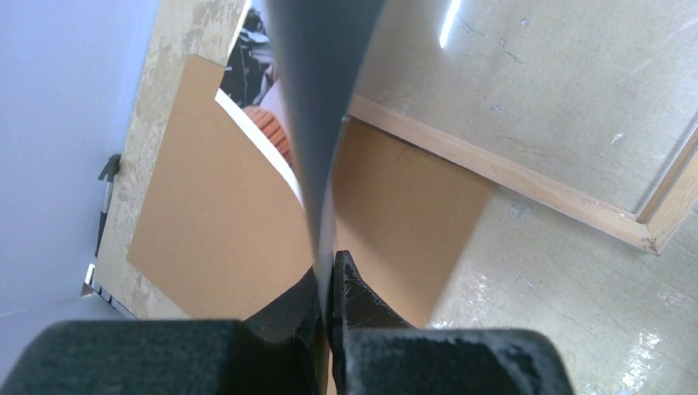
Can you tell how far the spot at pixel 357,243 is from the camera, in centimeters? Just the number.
34.4

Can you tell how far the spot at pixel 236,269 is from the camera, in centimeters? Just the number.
41.2

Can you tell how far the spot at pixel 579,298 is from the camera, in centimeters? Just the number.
26.6

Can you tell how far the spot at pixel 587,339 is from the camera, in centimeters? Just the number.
26.4

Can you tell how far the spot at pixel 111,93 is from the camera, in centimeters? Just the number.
50.4

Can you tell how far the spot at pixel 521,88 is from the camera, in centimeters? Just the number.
28.4

